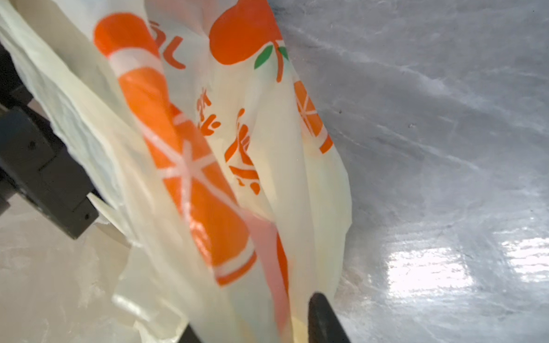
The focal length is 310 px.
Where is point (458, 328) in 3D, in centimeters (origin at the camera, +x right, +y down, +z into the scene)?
(9.8, 7.8, 18.3)

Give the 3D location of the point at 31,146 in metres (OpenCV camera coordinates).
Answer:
(-0.080, -0.008, 0.099)

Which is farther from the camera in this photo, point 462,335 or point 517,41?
point 462,335

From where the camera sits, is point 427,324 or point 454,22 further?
point 427,324

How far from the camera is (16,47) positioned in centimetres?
7.9

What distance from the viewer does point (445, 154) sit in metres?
0.168

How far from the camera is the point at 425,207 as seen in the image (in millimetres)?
177

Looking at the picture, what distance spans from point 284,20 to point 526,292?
0.613ft

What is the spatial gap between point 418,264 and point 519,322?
50 millimetres

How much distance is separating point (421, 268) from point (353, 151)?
7.0cm

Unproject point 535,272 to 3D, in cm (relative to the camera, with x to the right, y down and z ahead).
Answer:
(12.8, 4.5, 16.5)

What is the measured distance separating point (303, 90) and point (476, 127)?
91mm

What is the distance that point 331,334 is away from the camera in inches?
3.14

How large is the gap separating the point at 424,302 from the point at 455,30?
0.139m

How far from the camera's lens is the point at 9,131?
0.094 metres

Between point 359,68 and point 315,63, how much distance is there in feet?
0.084

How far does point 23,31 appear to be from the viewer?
0.244ft

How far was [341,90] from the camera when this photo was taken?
0.592 feet

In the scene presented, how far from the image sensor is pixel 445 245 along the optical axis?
0.581 ft

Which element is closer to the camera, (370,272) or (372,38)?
(372,38)

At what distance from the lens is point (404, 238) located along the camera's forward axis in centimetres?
18.4
